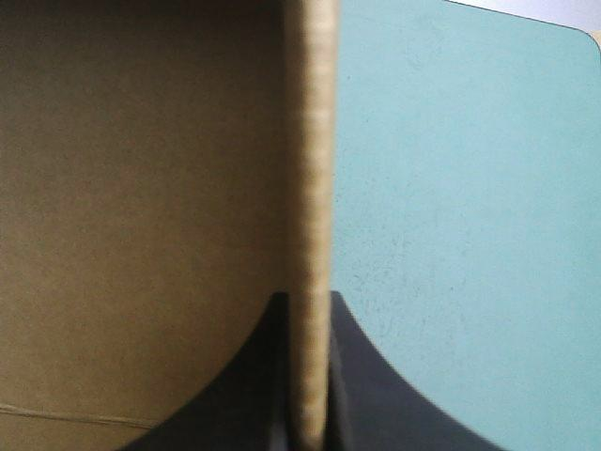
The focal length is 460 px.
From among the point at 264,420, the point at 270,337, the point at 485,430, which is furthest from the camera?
the point at 485,430

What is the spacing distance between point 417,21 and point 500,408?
1.388 feet

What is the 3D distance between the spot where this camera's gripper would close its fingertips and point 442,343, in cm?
34.9

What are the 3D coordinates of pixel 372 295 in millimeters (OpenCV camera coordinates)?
(68, 86, 436)

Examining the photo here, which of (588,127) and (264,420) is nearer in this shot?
(264,420)

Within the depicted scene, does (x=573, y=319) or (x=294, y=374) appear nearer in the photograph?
(x=294, y=374)

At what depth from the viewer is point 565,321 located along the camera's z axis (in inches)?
17.93

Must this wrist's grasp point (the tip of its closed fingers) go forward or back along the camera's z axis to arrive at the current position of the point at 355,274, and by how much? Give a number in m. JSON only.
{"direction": "forward", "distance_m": 0.319}

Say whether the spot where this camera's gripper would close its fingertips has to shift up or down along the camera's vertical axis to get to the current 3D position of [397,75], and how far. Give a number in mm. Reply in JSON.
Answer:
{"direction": "up", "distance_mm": 176}

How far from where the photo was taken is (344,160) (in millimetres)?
481

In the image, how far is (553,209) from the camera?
49.4cm

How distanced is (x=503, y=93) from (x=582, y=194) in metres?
0.139

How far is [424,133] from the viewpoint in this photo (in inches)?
19.81

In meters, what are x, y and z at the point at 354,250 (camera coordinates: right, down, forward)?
(0.053, 0.045, 0.449)

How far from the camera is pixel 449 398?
0.416m

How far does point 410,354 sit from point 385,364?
36.4 cm

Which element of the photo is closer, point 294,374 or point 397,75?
point 294,374

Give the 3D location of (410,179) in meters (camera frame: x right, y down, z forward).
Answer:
(0.116, -0.025, 0.483)

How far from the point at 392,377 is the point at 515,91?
0.535 m

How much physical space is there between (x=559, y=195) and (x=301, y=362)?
503mm

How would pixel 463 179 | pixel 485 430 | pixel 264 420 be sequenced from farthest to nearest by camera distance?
pixel 463 179 > pixel 485 430 > pixel 264 420

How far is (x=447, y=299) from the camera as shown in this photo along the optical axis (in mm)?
446

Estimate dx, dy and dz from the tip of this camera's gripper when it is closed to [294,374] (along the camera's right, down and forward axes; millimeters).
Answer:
(-2, -1, -39)

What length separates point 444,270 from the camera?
45.5 centimetres

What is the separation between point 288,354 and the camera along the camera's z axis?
8.7 cm

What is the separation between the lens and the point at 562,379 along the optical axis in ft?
1.429

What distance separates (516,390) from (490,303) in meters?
0.079
